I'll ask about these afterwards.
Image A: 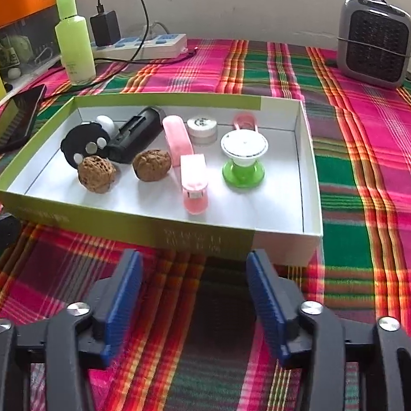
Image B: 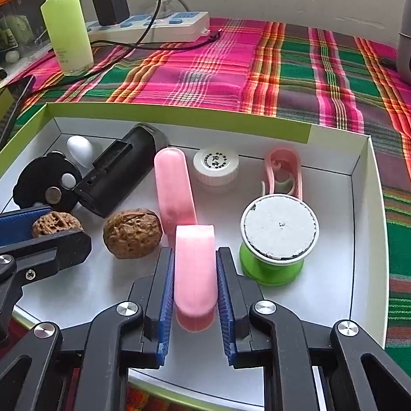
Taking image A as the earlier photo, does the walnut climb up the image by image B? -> no
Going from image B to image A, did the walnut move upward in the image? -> yes
